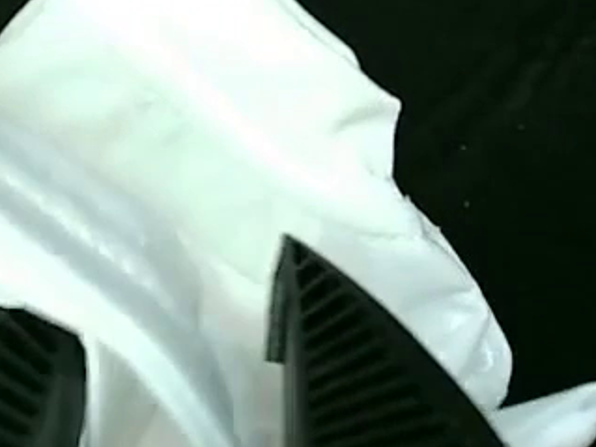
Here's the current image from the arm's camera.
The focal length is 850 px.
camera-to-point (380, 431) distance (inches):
3.8
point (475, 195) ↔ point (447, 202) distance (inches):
0.2
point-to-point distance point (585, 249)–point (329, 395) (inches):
3.3
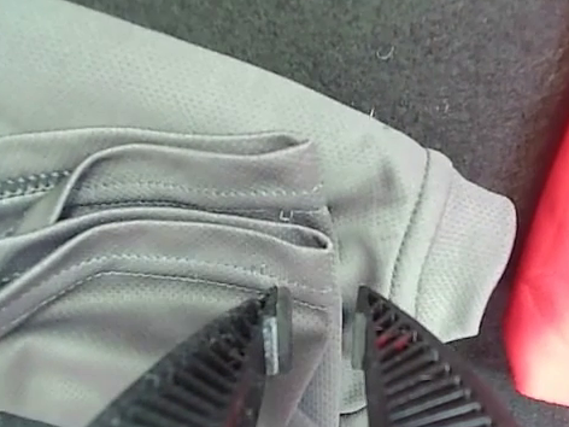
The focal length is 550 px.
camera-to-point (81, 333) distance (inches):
5.5
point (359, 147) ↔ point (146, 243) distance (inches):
2.2
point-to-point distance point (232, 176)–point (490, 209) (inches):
2.5
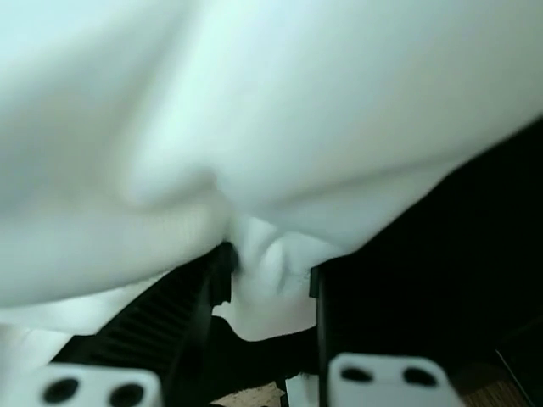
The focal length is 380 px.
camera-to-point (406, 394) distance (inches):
3.3
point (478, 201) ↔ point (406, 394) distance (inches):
2.4
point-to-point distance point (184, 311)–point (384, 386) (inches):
2.2
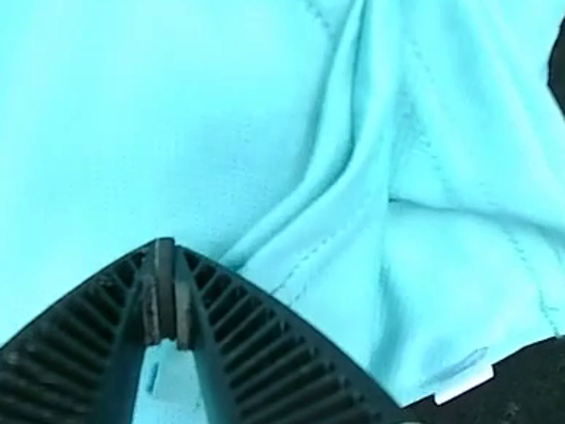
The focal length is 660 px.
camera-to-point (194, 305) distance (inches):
4.6
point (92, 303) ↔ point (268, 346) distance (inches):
1.2
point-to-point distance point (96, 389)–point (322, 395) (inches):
1.2
